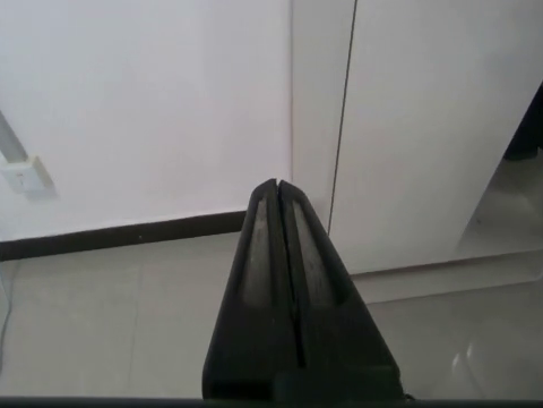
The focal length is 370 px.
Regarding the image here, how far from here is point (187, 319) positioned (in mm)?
851

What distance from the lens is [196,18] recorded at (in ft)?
2.166

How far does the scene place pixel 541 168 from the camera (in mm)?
844

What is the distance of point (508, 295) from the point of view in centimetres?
91.4

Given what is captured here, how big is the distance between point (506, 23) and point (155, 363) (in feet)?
2.772

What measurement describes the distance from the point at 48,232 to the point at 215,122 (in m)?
0.532

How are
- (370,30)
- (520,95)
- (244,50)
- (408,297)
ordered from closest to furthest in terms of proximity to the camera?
(370,30) < (520,95) < (244,50) < (408,297)

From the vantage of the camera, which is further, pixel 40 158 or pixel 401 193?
pixel 40 158

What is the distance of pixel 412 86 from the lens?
0.491 metres

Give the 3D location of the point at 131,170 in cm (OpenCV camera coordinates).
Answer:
(-32.6, -7.8, 83.4)

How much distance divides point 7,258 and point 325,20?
97.5cm

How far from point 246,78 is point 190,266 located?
1.592 ft

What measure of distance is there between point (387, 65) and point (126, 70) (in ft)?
1.610

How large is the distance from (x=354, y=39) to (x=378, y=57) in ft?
0.136

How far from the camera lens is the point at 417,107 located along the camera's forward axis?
51.3 centimetres

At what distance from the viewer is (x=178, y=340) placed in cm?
81.7

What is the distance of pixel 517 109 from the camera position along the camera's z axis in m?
0.548

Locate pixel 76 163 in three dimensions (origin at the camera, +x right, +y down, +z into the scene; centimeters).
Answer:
(-43.9, -9.0, 79.5)

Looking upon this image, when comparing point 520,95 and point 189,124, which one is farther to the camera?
point 189,124

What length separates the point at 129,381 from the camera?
75.8 centimetres

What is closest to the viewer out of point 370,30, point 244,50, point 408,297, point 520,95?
point 370,30

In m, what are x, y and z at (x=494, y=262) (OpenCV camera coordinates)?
(0.550, 0.144, 0.937)

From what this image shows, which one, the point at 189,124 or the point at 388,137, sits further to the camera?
the point at 189,124
